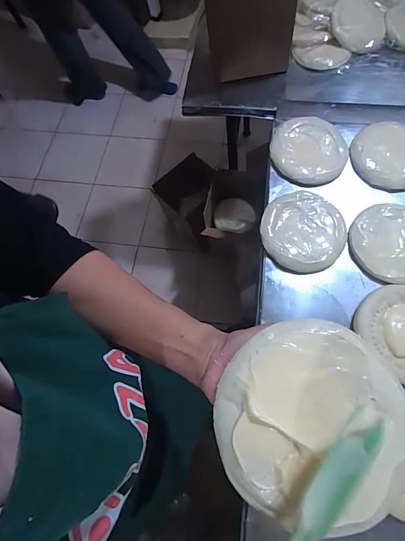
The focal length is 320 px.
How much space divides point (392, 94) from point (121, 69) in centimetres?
171.0

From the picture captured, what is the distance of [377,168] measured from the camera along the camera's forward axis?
21.99 inches

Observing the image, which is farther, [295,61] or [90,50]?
[90,50]

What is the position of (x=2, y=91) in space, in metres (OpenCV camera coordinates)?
(-1.328, -1.221, 2.231)

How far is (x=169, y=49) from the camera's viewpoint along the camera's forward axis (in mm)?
1889

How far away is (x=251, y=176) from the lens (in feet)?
3.33

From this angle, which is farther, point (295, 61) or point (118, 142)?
point (118, 142)

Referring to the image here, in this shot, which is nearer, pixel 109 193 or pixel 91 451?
pixel 91 451

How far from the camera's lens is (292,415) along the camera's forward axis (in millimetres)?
239

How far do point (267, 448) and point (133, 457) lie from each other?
9.8 centimetres

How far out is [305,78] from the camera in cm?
77.6

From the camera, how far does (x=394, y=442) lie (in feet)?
0.74

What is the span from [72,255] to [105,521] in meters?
0.24

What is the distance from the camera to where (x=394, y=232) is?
518 mm

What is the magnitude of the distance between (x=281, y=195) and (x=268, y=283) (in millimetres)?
173

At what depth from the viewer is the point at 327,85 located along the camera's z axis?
75.8 centimetres

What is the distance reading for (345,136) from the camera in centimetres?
60.2

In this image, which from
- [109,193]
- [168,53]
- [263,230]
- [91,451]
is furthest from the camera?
[168,53]

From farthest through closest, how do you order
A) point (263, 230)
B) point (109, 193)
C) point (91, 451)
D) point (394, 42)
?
point (109, 193) → point (394, 42) → point (263, 230) → point (91, 451)

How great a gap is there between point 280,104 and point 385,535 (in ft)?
2.74

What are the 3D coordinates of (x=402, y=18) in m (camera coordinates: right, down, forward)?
(0.505, -0.636, 0.716)

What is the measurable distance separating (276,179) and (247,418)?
468 mm

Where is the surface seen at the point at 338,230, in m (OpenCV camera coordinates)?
(0.245, -0.073, 0.539)
